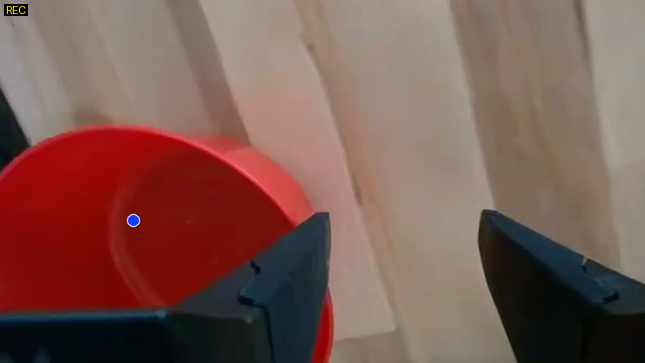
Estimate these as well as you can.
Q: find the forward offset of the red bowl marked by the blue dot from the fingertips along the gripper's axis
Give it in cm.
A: Roughly 5.2 centimeters
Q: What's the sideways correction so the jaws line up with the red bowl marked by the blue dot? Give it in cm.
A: 11.9 centimeters left
